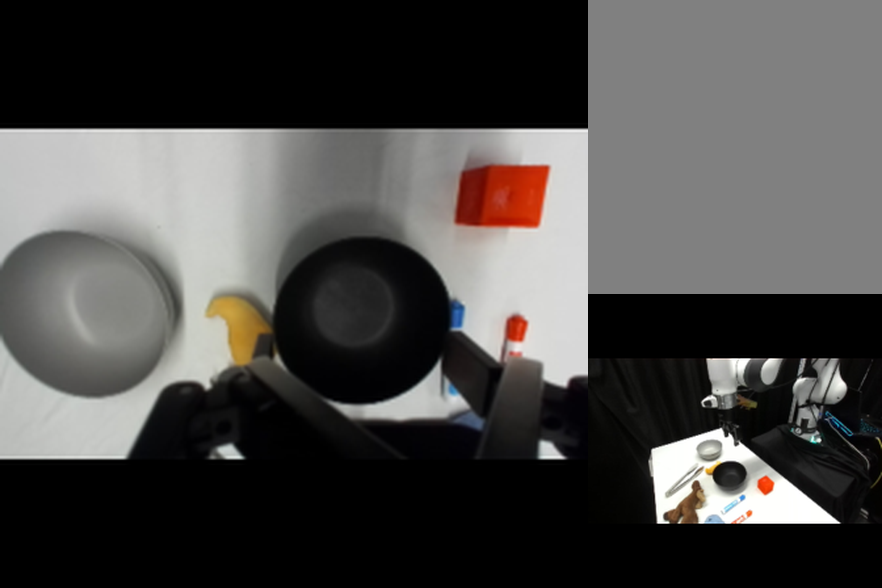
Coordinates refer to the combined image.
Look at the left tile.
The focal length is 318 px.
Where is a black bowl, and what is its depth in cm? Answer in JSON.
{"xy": [360, 318], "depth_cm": 36.3}
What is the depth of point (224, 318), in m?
0.370
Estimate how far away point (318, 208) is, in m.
0.342
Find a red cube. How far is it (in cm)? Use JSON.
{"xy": [502, 195], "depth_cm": 28.9}
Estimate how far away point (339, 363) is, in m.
0.362
